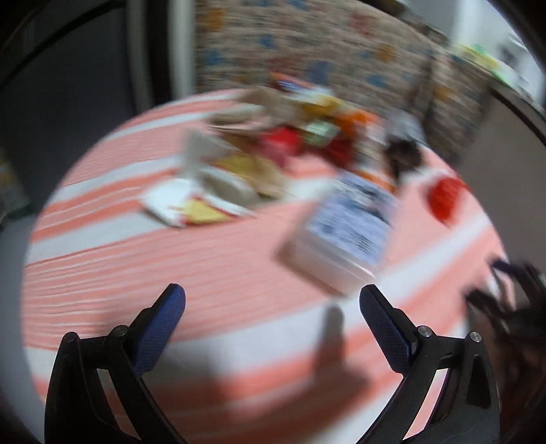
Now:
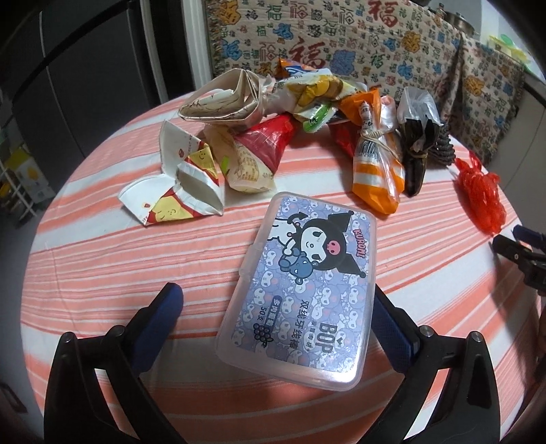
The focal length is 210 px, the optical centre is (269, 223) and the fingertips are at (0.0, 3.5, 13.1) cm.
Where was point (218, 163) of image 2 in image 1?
[242, 170]
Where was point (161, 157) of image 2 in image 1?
[184, 162]
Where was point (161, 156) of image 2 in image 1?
[183, 162]
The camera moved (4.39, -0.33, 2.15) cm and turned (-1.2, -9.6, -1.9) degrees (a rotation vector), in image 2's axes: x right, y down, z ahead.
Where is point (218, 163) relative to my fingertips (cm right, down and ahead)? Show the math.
Same point in image 1: (242, 170)
Lens distortion: small
Without the rotation = (242, 170) rotated by (1.2, 9.6, 1.9) degrees = (279, 165)
Shift in x = 279 - 218 = 61 px
Pixels from centre = 279 - 269 = 10 px
Depth = (focal length · move right - pixels from centre · move ahead) / shift = (210 · 4.39 - 10 · 2.15) / 61 = (921.9 - 21.5) / 61 = 900.4 / 61 = 14.8 cm
Right of the camera ≈ -3.8 cm
Down from the camera ≈ -4.4 cm
From the fingertips = (right, down, depth) - fingertips = (-3.8, -4.4, 14.8) - (0.0, 3.5, 13.1) = (-3.8, -7.9, 1.7) cm
Between the fingers? no
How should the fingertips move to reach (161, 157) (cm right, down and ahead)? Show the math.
Same point in image 1: (184, 162)
Lens distortion: too large to triangulate
Estimated depth ≈ 14.8 cm
Right of the camera ≈ -8.8 cm
Down from the camera ≈ -5.4 cm
From the fingertips = (right, down, depth) - fingertips = (-8.8, -5.4, 14.8) - (0.0, 3.5, 13.1) = (-8.8, -8.9, 1.7) cm
Between the fingers? no
